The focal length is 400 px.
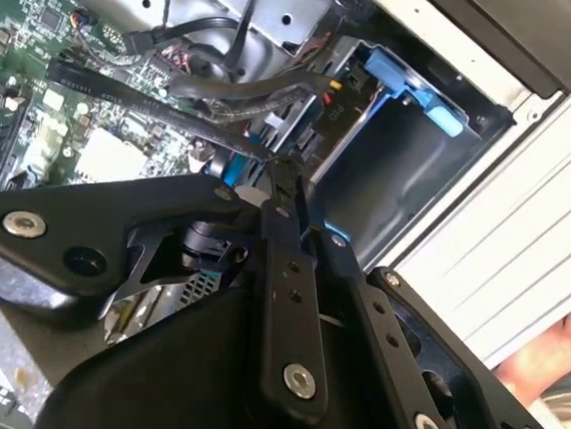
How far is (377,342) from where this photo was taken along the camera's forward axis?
0.08 m

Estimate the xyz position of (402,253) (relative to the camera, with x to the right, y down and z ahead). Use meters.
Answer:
(0.053, 0.018, 0.184)

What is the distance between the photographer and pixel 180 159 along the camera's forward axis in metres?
0.32

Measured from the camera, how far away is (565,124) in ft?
1.05

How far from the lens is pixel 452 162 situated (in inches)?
7.24

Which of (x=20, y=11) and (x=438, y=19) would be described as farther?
(x=20, y=11)

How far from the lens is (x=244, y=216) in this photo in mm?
113

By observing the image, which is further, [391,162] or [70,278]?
[391,162]

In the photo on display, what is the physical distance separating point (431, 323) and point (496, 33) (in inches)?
4.11

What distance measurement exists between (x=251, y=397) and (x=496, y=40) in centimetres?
14.3

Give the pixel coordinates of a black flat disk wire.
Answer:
(155, 102)

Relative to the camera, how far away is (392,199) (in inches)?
8.46

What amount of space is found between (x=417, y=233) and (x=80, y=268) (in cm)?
14.6

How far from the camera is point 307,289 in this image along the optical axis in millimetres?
87

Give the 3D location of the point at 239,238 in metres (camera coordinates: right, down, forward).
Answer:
(-0.012, 0.006, 0.108)

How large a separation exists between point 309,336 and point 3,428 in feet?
1.17

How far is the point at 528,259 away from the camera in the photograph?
0.38m

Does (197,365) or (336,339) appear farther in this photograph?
(336,339)
